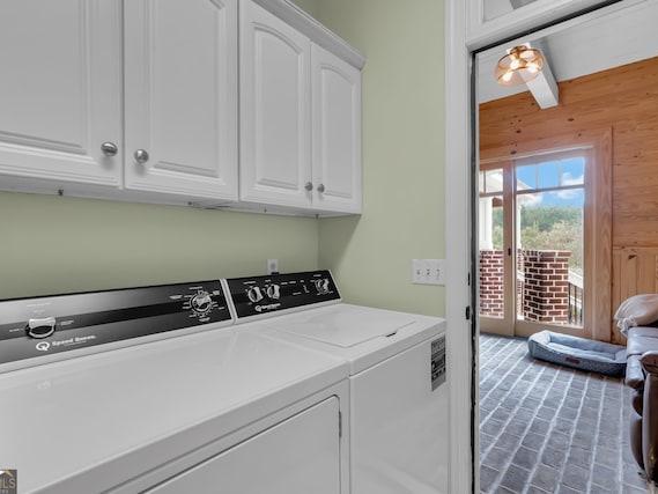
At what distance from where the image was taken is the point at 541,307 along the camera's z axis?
171 inches

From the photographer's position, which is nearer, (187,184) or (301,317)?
(187,184)

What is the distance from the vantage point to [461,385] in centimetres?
145

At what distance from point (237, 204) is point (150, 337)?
0.59 m

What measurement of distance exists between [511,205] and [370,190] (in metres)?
3.57

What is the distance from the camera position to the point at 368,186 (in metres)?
1.74

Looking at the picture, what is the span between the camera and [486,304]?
4.71m

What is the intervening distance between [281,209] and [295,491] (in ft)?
3.70

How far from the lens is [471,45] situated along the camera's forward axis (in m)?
1.42

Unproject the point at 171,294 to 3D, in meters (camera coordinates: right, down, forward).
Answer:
(-0.58, 0.17, 1.17)

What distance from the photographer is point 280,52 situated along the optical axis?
1.35m

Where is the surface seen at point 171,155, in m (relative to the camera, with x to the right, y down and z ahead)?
(-0.51, -0.29, 1.02)

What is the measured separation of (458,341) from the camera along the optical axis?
1.44m

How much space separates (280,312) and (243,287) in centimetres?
21

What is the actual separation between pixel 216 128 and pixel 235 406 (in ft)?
3.01

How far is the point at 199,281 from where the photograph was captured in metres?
1.29

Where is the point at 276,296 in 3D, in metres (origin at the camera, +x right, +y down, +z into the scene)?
(-0.24, 0.23, 1.49)

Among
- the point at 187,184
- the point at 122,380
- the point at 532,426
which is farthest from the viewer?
the point at 532,426

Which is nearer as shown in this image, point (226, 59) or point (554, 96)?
point (226, 59)

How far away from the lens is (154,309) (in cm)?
110

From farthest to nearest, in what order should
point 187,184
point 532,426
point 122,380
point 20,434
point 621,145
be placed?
point 621,145, point 532,426, point 187,184, point 122,380, point 20,434

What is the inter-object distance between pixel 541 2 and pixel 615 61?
11.4ft
